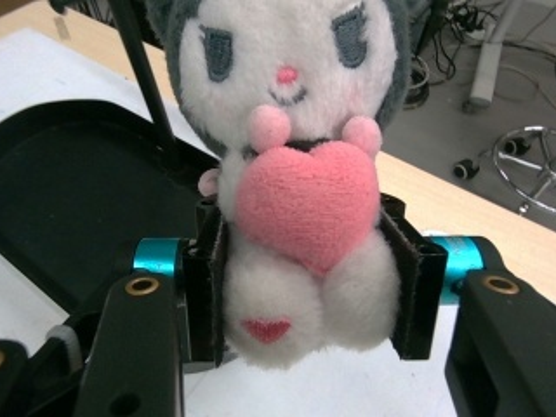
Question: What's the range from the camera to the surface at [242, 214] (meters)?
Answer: 0.081 m

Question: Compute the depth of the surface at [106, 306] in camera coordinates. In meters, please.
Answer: 0.061 m

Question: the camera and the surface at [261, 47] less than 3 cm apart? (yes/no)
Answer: no

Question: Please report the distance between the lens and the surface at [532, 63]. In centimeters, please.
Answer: 164.9 cm

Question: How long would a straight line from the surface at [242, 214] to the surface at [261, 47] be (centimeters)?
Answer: 3.6 cm

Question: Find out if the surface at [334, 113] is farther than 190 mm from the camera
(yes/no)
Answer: no

